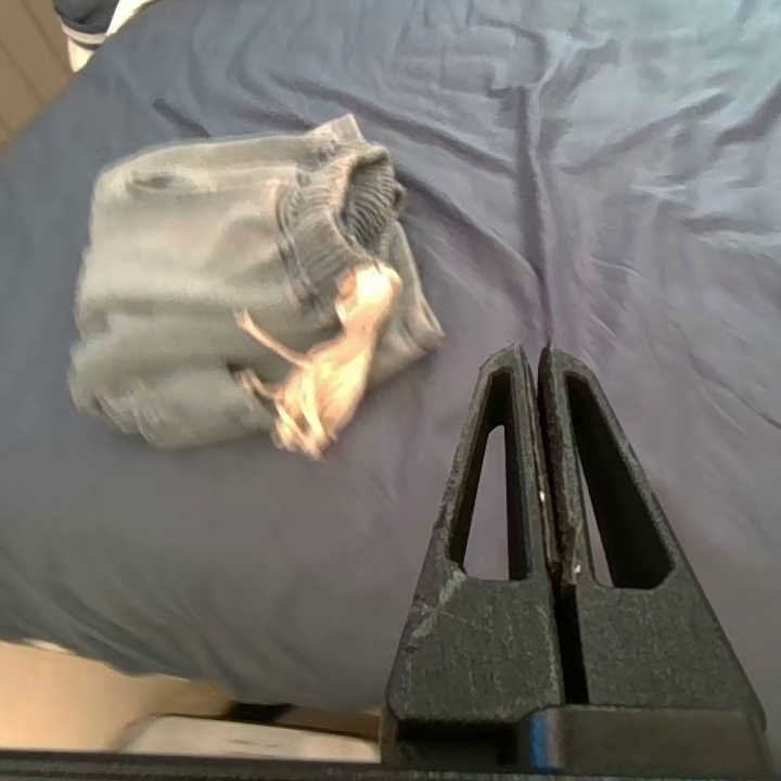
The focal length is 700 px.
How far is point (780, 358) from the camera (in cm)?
47.9
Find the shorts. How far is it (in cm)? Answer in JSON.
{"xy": [207, 294], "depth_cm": 47.8}
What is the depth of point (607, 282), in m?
0.54
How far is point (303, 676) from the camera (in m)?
0.50
